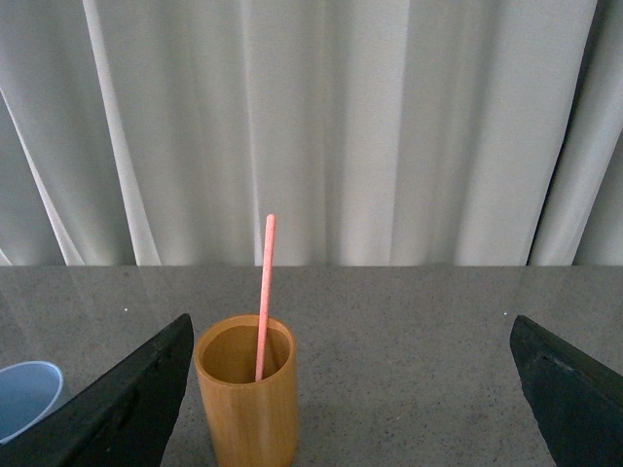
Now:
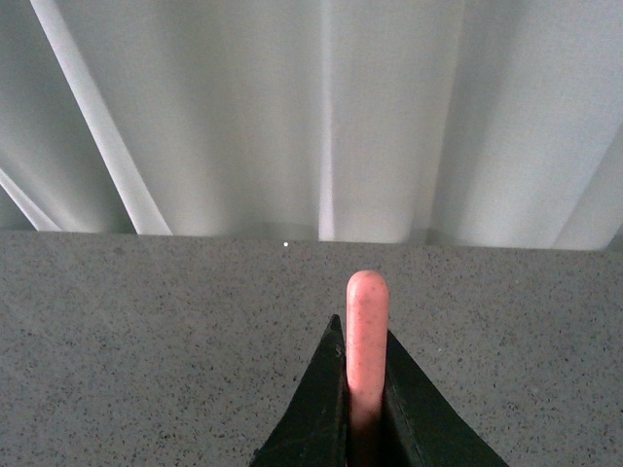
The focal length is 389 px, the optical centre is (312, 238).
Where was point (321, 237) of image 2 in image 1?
[256, 263]
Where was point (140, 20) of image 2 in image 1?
[163, 142]
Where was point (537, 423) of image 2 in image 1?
[363, 339]
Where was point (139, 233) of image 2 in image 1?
[139, 264]
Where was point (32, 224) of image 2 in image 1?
[64, 259]
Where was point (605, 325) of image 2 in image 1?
[408, 298]
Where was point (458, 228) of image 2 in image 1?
[337, 256]
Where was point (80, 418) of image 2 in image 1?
[109, 350]
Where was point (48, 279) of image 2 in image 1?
[78, 288]
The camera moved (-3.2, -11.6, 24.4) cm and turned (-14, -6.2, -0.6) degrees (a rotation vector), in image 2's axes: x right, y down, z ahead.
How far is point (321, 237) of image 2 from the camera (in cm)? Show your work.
In image 1: (256, 263)
Lens distortion: small
Corrected for the turn = (256, 263) rotated by (14, 6.2, 0.6) degrees = (298, 167)
Shift in y = 167 - 237 = -70 px
Pixels from centre = 167 - 238 = -71 px
Depth = (focal length · move down - pixels from centre · move ahead) / shift = (389 · (-11.6) - (-71) · 24.4) / (-70) = (-4512.4 - (-1732.4)) / (-70) = -2780 / (-70) = 39.7 cm
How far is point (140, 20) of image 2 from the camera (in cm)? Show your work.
In image 1: (163, 142)
Lens distortion: small
Corrected for the turn = (163, 142) rotated by (14, 6.2, 0.6) degrees = (200, 37)
Shift in x = 200 - 140 = 60 px
Pixels from centre = 200 - 312 = -112 px
Depth = (focal length · move right - pixels from centre · move ahead) / shift = (389 · (-3.2) - (-112) · 24.4) / 60 = (-1244.8 - (-2732.8)) / 60 = 1488 / 60 = 24.8 cm
